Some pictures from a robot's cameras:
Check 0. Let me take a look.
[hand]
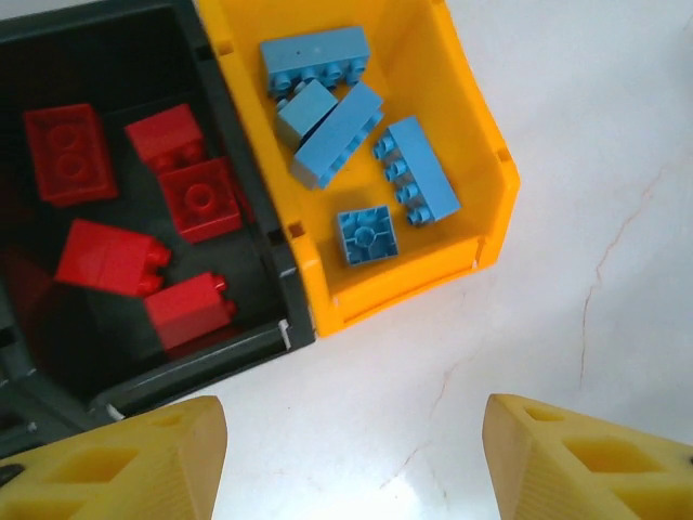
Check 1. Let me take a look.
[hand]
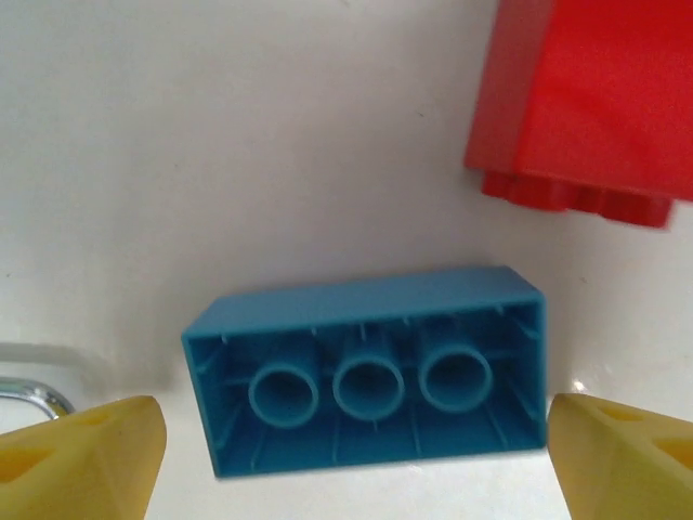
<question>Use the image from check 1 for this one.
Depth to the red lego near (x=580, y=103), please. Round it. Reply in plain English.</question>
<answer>I'd estimate 6 centimetres.</answer>
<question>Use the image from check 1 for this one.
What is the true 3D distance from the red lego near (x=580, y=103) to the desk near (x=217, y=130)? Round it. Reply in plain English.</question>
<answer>7 centimetres</answer>
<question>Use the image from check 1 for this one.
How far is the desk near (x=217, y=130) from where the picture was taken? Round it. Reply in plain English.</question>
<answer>Roughly 9 centimetres.</answer>
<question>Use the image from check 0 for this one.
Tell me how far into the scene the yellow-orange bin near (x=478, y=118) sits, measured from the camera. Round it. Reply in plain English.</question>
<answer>Looks like 22 centimetres.</answer>
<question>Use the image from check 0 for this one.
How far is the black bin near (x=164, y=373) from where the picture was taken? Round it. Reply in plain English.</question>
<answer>About 21 centimetres from the camera.</answer>
